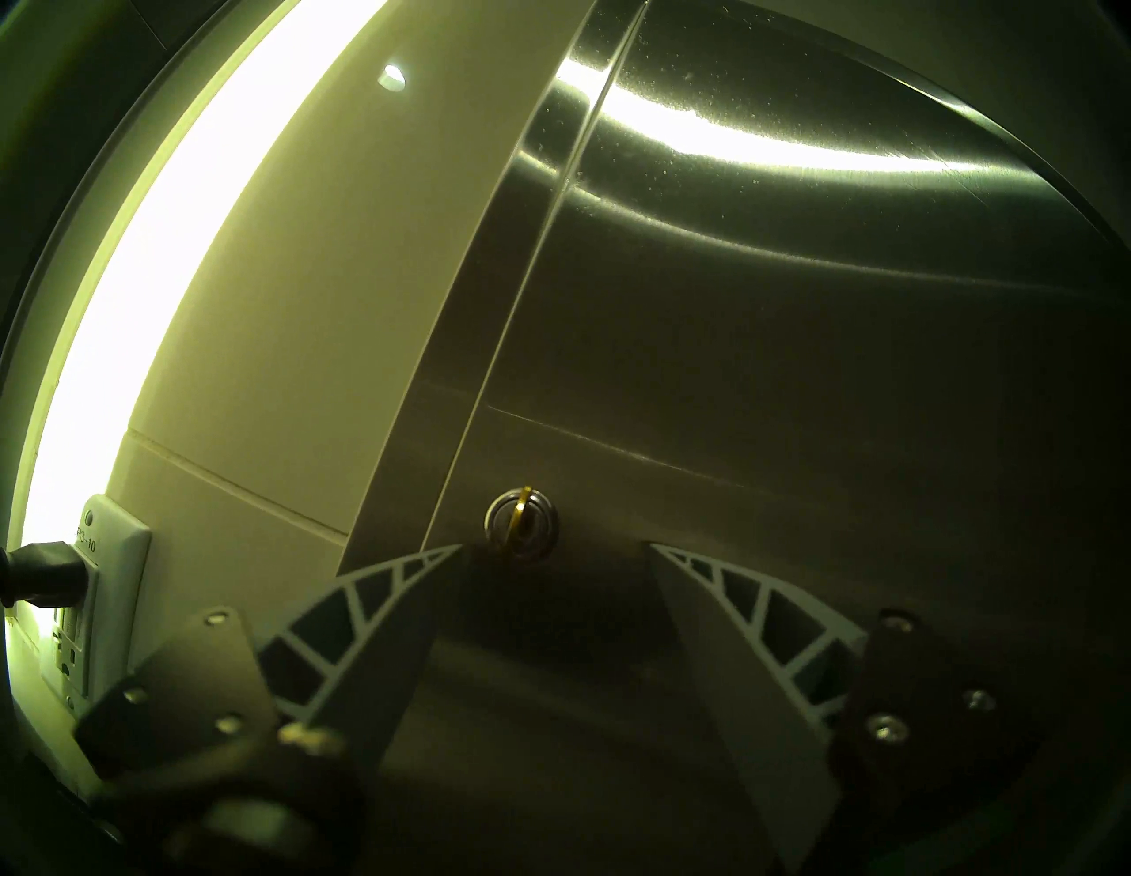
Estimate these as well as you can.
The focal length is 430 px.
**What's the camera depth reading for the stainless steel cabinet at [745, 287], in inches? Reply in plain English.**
5.6 in from the camera.

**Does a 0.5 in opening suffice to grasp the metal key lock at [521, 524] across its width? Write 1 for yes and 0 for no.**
0

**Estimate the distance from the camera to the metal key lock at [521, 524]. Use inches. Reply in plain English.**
5.2 in.

